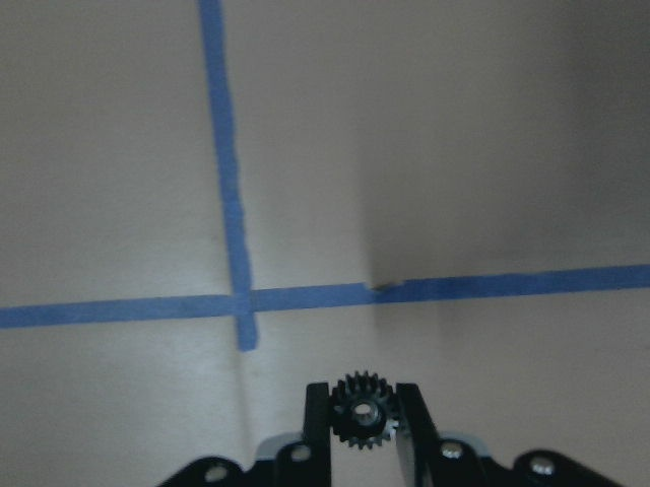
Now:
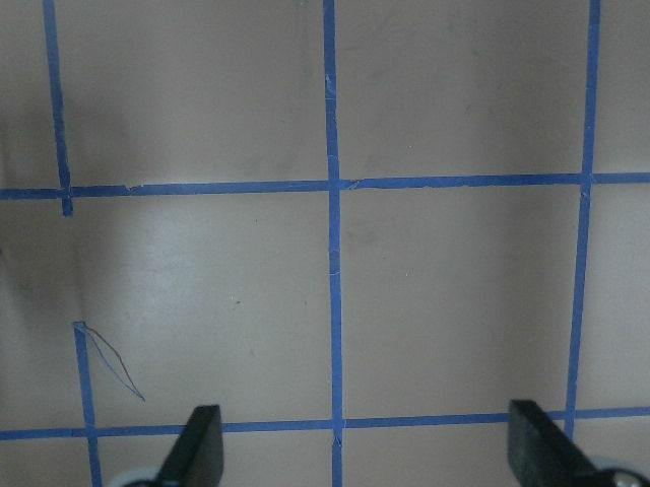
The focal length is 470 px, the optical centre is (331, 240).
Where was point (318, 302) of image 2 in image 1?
out of view
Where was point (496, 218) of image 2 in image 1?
out of view
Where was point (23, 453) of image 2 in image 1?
out of view
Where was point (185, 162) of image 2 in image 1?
[496, 226]
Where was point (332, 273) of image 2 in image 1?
out of view
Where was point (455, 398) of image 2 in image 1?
out of view
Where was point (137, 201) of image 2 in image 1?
[392, 312]
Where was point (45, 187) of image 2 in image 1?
[203, 291]
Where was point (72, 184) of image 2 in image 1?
[259, 282]
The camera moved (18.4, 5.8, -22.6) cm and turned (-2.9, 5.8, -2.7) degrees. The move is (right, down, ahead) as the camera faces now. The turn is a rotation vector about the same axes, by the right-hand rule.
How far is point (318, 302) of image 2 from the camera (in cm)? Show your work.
Same point in image 1: out of view, so can't triangulate
Depth by eye ≈ 45.8 cm
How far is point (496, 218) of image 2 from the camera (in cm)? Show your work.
Same point in image 1: out of view, so can't triangulate
Depth by eye ≈ 45.1 cm
